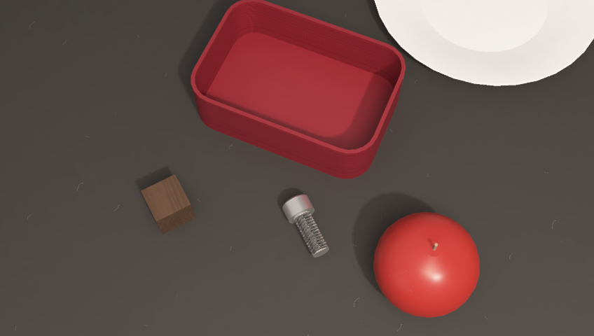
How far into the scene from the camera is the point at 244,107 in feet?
2.30

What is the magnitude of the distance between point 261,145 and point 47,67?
0.750ft

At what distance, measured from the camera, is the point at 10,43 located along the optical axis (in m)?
0.73

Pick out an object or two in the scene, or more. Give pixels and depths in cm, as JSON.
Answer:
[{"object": "cube", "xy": [168, 204], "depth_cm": 62.8}]

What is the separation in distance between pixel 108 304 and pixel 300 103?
25.1 centimetres

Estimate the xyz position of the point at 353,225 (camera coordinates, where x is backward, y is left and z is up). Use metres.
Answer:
(-0.653, -0.050, -0.050)

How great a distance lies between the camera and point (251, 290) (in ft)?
2.06

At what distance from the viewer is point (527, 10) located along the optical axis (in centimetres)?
74.5

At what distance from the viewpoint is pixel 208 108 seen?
656mm

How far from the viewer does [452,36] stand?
732mm

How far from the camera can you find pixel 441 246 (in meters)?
0.56

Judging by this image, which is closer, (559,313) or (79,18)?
(559,313)

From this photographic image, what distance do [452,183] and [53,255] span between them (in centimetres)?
35.7

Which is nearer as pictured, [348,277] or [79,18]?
[348,277]

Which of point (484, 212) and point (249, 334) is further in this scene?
point (484, 212)

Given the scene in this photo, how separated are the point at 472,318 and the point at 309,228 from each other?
0.15 m

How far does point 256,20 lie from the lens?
0.72 meters

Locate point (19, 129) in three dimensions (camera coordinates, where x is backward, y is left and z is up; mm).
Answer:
(-694, 259, 36)
